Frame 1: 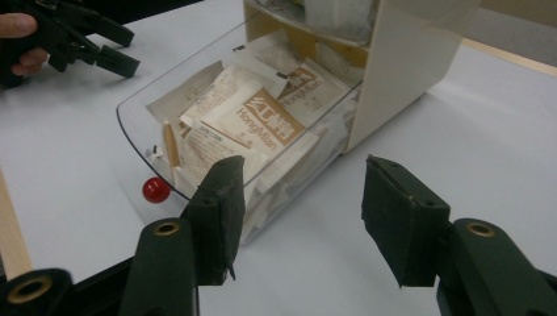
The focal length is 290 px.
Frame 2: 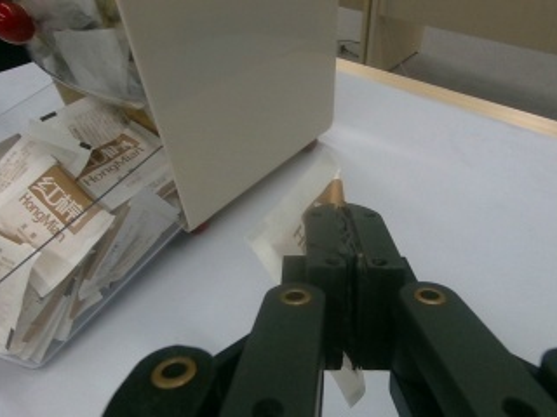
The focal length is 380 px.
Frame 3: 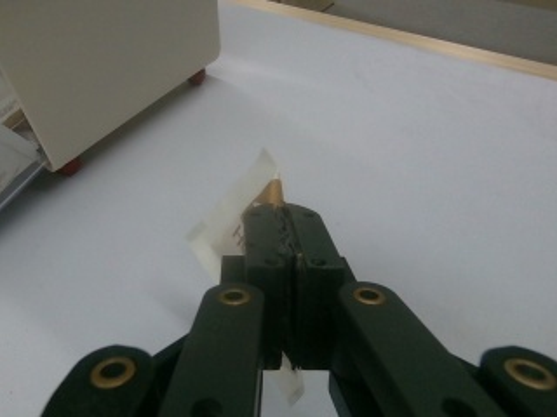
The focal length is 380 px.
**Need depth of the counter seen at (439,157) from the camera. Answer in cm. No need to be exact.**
Relative to the camera, the counter seen at (439,157) sits at a depth of 25 cm.

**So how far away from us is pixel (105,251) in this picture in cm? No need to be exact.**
Seen from the camera, pixel (105,251) lies at a depth of 19 cm.

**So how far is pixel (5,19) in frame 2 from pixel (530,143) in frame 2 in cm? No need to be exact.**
Pixel (530,143) in frame 2 lies at a distance from pixel (5,19) in frame 2 of about 37 cm.

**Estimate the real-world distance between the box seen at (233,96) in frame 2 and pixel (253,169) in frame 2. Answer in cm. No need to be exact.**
The distance from the box seen at (233,96) in frame 2 to pixel (253,169) in frame 2 is 6 cm.

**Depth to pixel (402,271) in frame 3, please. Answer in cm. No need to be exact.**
Pixel (402,271) in frame 3 sits 19 cm from the camera.

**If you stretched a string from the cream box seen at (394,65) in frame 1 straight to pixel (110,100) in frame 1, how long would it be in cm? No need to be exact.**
The actual distance between the cream box seen at (394,65) in frame 1 and pixel (110,100) in frame 1 is close to 27 cm.

